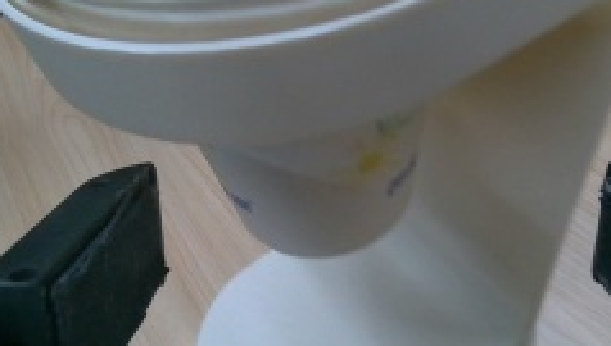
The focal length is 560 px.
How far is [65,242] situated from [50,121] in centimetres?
32.0

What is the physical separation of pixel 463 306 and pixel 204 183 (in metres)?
0.15

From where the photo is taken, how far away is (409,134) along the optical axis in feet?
0.41

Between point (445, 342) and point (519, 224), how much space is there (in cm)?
6.8

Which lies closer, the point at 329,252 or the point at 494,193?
the point at 329,252

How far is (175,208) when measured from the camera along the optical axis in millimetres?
299

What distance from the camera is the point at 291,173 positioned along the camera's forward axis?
0.399ft

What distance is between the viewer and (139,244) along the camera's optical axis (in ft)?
0.28

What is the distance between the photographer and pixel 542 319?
0.23m

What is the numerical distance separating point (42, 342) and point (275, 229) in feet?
0.27

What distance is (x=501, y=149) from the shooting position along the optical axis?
0.526ft

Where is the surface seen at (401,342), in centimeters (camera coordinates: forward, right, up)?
(22.2, 3.8, -6.7)

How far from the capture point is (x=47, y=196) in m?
0.32

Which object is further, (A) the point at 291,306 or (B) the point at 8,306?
(A) the point at 291,306

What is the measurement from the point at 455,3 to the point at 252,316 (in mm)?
188

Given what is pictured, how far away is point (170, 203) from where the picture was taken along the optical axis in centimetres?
30.2

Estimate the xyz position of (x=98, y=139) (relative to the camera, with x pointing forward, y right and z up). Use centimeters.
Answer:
(34.3, -12.5, 2.1)

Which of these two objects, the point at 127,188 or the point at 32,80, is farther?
the point at 32,80

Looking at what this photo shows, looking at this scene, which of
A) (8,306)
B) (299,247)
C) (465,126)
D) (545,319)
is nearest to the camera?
(8,306)

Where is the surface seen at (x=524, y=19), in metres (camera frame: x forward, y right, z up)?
(0.086, 0.035, 0.024)

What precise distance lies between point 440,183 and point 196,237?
0.450 feet

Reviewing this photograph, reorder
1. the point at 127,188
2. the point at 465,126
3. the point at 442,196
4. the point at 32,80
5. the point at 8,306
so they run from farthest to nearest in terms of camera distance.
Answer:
the point at 32,80, the point at 442,196, the point at 465,126, the point at 127,188, the point at 8,306

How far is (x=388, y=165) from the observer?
0.13 m
